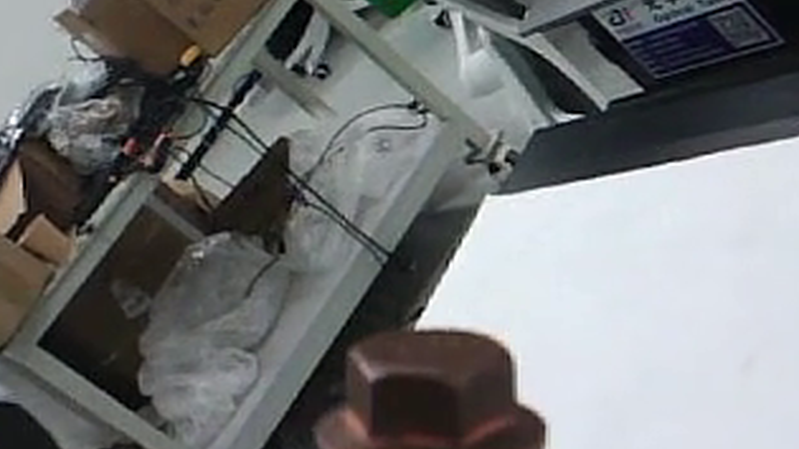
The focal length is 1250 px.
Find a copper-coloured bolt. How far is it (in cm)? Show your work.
Location: (435, 412)
Edge pixels: (343, 407), (523, 407)
Apparent span = 523 - 343 = 180 px
True span ≈ 1.5 cm
Depth = focal length * true span / apparent span = 1250 * 1.5 / 180 = 10.4 cm
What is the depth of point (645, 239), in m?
0.672
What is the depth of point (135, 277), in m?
2.520
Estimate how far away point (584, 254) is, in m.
0.710
